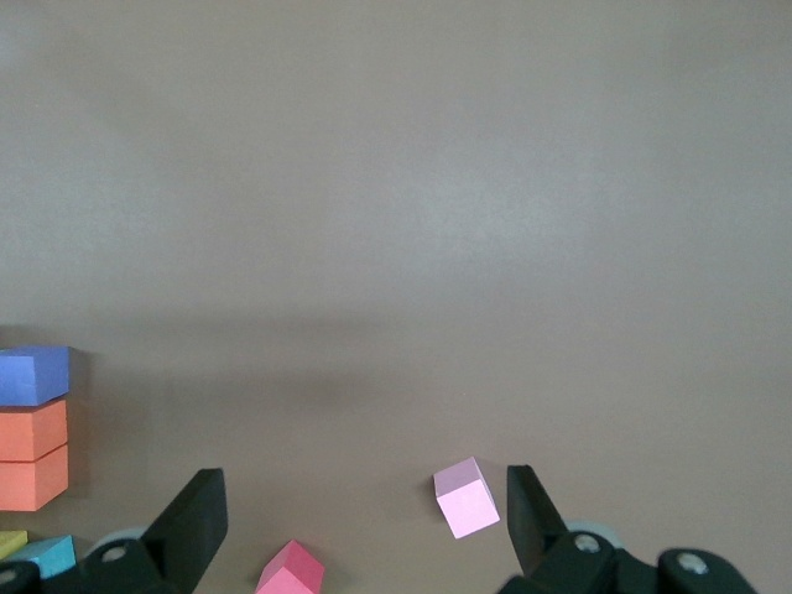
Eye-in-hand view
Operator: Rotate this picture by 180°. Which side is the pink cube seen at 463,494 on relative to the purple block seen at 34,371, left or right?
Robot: left
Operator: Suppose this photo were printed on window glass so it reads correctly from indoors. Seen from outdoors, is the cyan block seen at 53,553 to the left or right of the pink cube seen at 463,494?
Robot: right
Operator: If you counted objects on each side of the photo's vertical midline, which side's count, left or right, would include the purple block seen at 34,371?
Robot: left
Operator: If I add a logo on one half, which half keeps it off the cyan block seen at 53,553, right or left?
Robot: right
